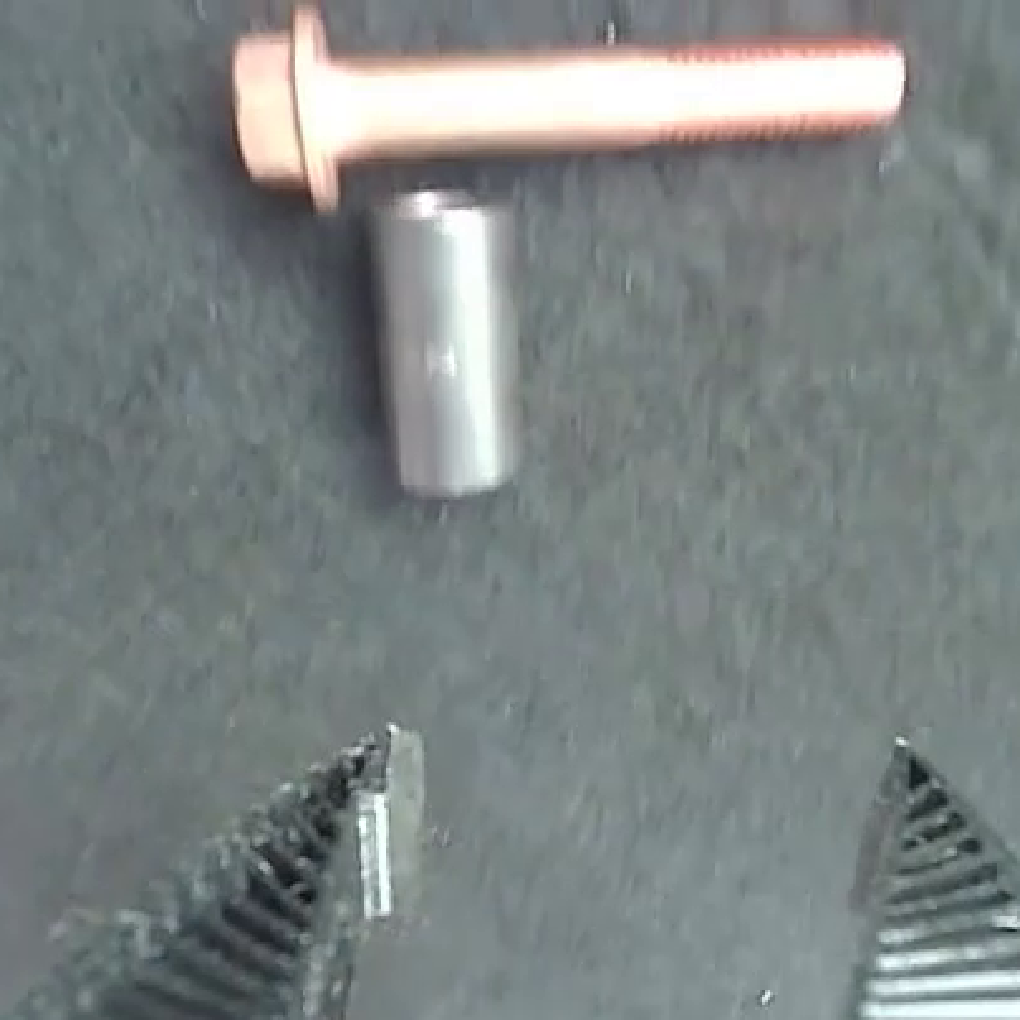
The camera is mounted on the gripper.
Determine whether the short dark grey metal sleeve is wider than 0.04 m. Reply YES or NO.
NO
Tell me the actual length of the short dark grey metal sleeve.
0.038 m
Determine the distance from the short dark grey metal sleeve at [440, 246] to the bolt at [316, 112].
0.021 m
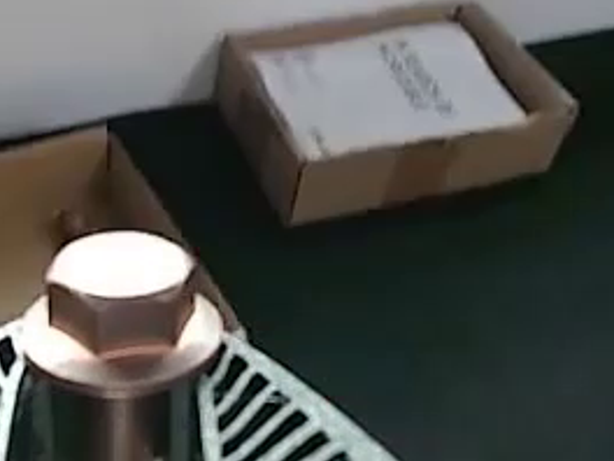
Tell me the actual length of the cardboard box at [391, 173].
0.189 m
